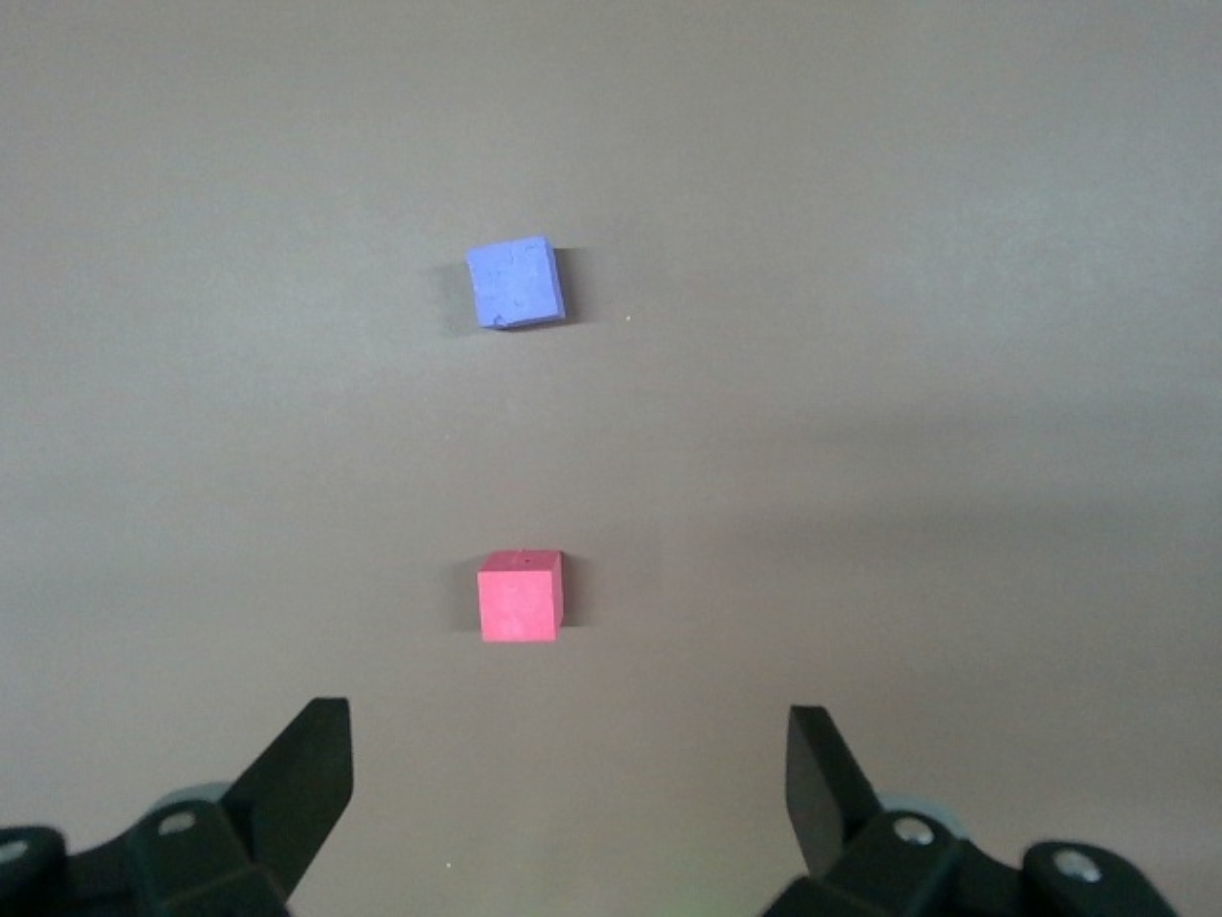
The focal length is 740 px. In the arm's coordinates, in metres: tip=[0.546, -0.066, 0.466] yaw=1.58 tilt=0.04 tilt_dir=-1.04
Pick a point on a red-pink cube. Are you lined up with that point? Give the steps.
Red-pink cube: at (520, 595)
Spot straight below the gripper: (624, 480)
Error right in the picture ≈ -0.084 m
Error up in the picture ≈ -0.084 m
Picture right, in the arm's axes = (cos(yaw), sin(yaw)) = (cos(1.58), sin(1.58)) = (-0.009, 1.000)
Picture up, in the arm's axes = (-sin(yaw), cos(yaw)) = (-1.000, -0.009)
Move = error right · picture right + error up · picture up = -0.084 · (-0.009, 1.000) + (-0.084) · (-1.000, -0.009) = (0.085, -0.083) m
New position = tip + move = (0.546, -0.066) + (0.085, -0.083) = (0.631, -0.149) m
Distance to move = √(0.085² + (-0.083)²) = 0.119 m
Lined up (within 0.02 m)? 0.119 ≥ 0.02, so no
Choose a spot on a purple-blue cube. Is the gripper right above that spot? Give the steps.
Purple-blue cube: at (516, 287)
Spot straight below the gripper: (624, 480)
Error right in the picture ≈ -0.077 m
Error up in the picture ≈ 0.156 m
Picture right, in the arm's axes = (cos(yaw), sin(yaw)) = (cos(1.58), sin(1.58)) = (-0.009, 1.000)
Picture up, in the arm's axes = (-sin(yaw), cos(yaw)) = (-1.000, -0.009)
Move = error right · picture right + error up · picture up = -0.077 · (-0.009, 1.000) + 0.156 · (-1.000, -0.009) = (-0.155, -0.078) m
New position = tip + move = (0.546, -0.066) + (-0.155, -0.078) = (0.391, -0.144) m
Distance to move = √((-0.155)² + (-0.078)²) = 0.174 m
Lined up (within 0.02 m)? 0.174 ≥ 0.02, so no
